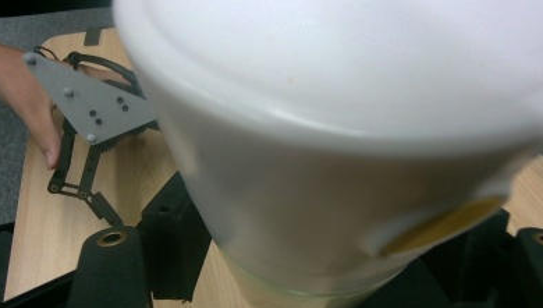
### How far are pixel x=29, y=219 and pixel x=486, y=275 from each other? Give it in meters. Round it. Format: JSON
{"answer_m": 0.39}

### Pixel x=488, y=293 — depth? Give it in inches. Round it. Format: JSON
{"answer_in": 3}

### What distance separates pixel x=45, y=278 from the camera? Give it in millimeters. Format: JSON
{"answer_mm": 281}

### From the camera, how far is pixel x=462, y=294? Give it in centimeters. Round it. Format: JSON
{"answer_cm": 7}

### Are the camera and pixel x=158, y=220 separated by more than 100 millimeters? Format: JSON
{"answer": false}

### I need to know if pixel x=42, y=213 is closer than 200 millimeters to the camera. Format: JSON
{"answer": false}

